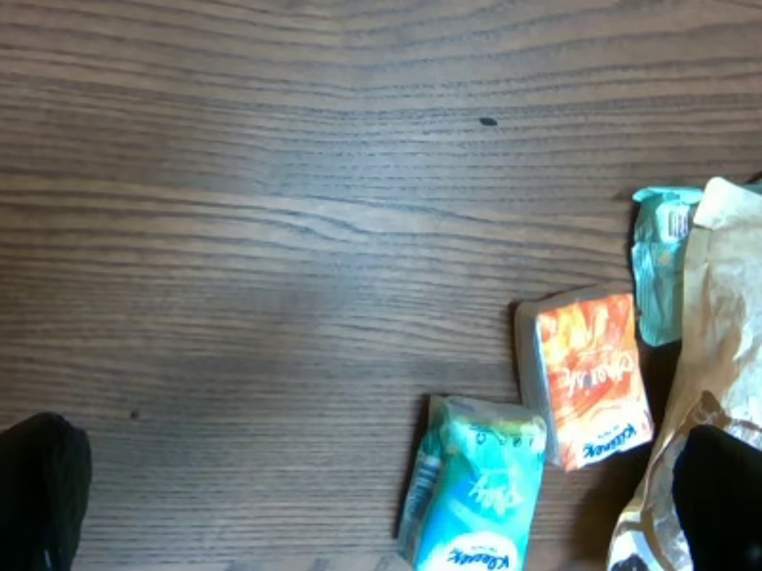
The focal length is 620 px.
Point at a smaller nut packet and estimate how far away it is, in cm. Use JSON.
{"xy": [576, 345], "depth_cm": 27.7}
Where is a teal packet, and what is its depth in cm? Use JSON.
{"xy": [479, 469], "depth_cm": 25.9}
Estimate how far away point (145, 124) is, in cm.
25.8
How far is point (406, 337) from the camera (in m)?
0.286
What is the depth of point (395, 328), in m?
0.284
